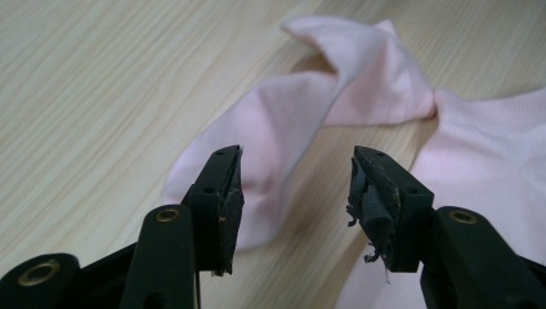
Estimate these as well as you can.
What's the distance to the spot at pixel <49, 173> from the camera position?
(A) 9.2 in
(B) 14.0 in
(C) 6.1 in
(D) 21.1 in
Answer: C
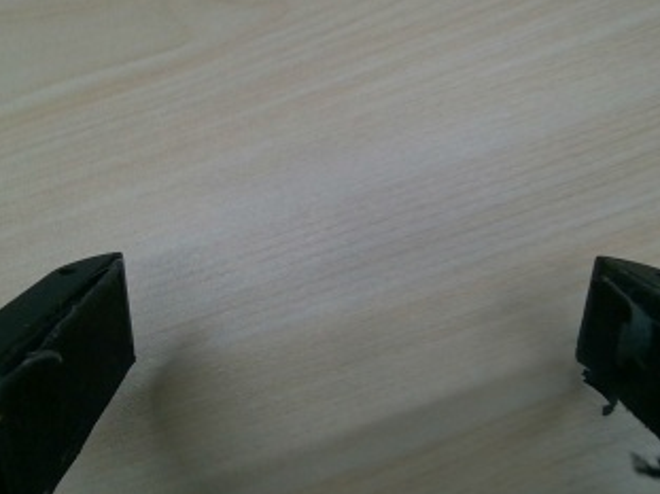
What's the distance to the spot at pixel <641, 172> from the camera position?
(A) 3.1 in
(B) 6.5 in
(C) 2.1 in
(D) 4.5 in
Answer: D
